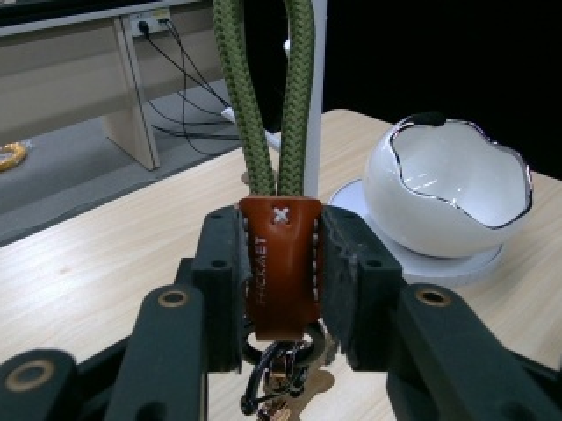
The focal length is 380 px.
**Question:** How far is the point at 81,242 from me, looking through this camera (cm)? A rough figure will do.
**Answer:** 39 centimeters.

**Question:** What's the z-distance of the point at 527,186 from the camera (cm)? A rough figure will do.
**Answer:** 34 centimeters.

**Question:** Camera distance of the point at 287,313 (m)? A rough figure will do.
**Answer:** 0.09 meters.

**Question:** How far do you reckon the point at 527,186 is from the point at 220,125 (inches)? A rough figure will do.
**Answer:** 73 inches.

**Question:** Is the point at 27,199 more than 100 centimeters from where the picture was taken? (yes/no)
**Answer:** Yes.

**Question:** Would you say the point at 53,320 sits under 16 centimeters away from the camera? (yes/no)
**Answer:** No.

